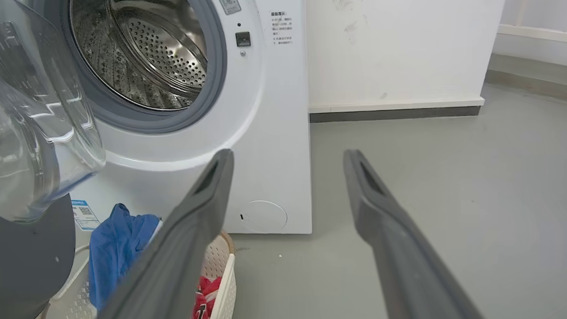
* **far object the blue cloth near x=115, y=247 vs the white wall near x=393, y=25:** The white wall.
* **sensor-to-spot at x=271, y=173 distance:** 57.6 centimetres.
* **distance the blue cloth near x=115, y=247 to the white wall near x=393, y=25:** 102.2 centimetres.
